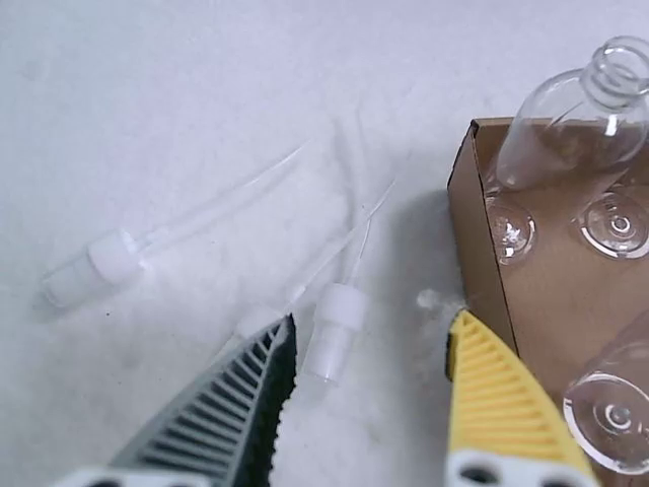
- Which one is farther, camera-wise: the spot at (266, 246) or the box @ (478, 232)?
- the spot at (266, 246)
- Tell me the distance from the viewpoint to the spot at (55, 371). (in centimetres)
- 19.9 centimetres
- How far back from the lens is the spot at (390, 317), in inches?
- 8.2 inches
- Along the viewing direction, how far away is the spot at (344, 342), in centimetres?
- 20.0 centimetres
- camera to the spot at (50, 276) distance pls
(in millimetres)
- 202 millimetres
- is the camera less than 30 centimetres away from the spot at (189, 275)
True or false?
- true
